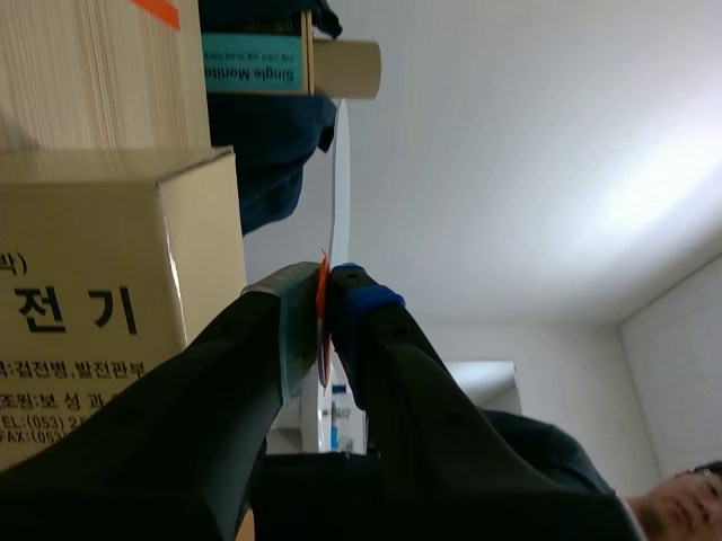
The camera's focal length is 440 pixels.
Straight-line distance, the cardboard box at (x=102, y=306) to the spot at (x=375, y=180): 1.30 m.
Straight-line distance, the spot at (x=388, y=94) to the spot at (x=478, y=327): 1.68 m.
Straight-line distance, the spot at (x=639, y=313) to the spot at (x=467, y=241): 1.15 m.
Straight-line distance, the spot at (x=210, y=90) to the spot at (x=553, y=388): 2.34 m.
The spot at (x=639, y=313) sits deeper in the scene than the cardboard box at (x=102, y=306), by 2.05 m.
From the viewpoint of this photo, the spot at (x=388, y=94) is 1.13 m away.
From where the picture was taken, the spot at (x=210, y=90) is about 0.55 m away.
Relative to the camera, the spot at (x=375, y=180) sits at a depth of 1.43 m.
